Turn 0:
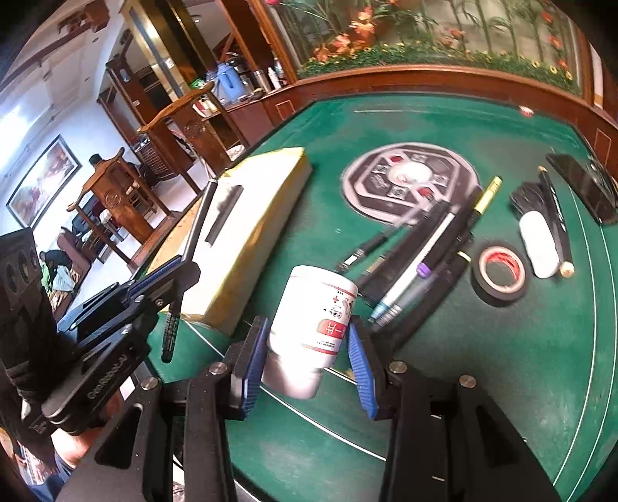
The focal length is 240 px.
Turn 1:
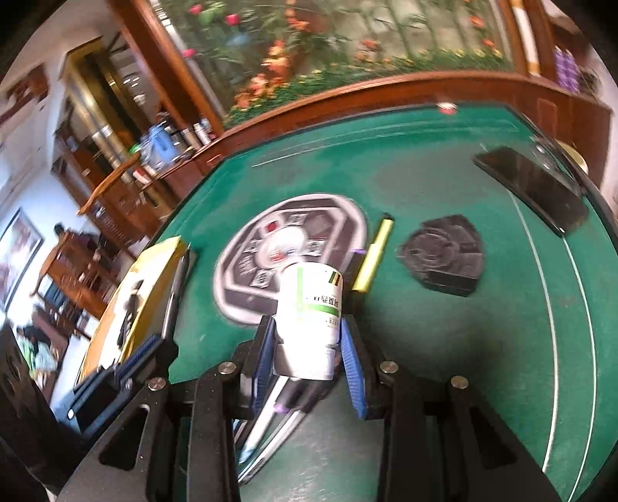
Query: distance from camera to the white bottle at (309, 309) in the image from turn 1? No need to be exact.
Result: The depth is 108 millimeters.
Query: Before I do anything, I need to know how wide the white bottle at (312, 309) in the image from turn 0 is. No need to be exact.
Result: It's about 33 millimeters across.
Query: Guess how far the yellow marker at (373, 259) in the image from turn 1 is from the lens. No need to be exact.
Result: That's 198 millimeters.
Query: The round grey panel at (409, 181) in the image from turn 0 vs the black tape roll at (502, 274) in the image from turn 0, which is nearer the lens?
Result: the black tape roll
